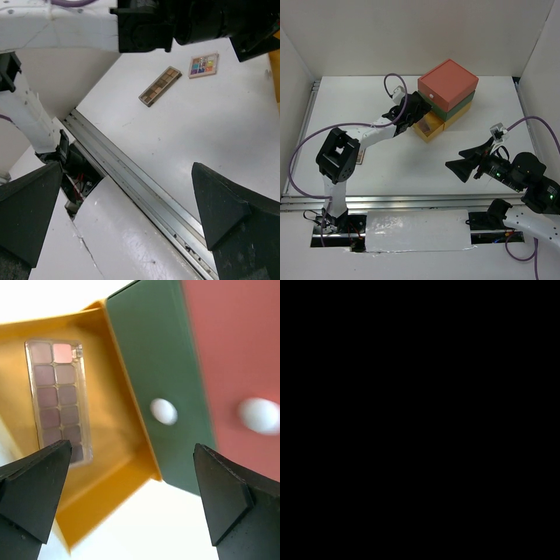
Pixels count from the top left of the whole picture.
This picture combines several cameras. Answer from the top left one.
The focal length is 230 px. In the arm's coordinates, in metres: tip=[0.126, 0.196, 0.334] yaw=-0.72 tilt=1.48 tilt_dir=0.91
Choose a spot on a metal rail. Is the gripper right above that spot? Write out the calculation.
Metal rail: pixel (135, 180)
Going straight down, the gripper lands at: (234, 243)
Error right in the image ≈ -0.193 m
Error up in the image ≈ 0.154 m
Image right, in the arm's axes = (cos(yaw), sin(yaw)) = (cos(-0.72), sin(-0.72)) = (0.752, -0.659)
Image up, in the arm's axes = (-sin(yaw), cos(yaw)) = (0.659, 0.752)
Move = error right × image right + error up × image up = -0.193 × (0.752, -0.659) + 0.154 × (0.659, 0.752) = (-0.044, 0.243) m
New position = tip + move = (0.126, 0.196) + (-0.044, 0.243) = (0.082, 0.439) m
Length of the move = √((-0.044)² + 0.243²) = 0.247 m
Lined up (within 0.02 m)? 0.247 ≥ 0.02, so no
